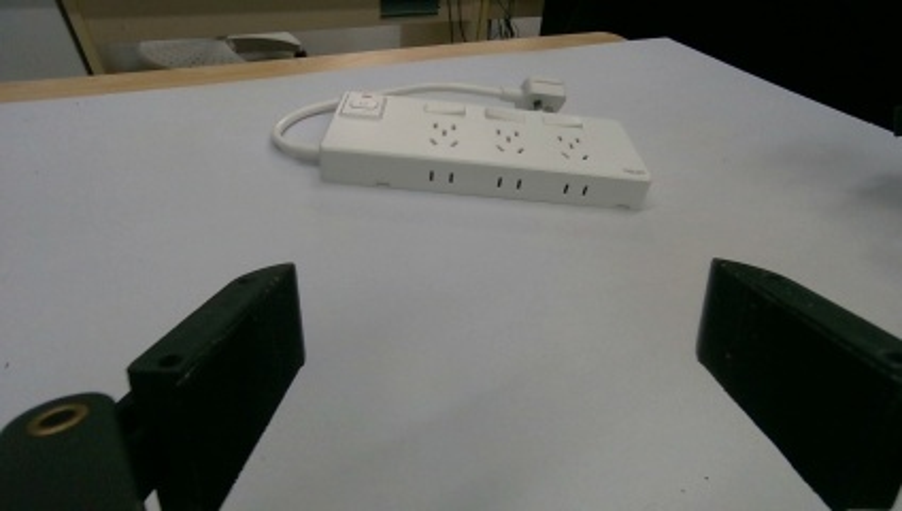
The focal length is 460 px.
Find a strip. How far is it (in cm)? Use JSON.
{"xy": [483, 154], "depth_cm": 29.5}
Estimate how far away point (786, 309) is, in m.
0.07
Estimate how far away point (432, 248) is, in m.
0.26
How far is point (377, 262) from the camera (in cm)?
24.5
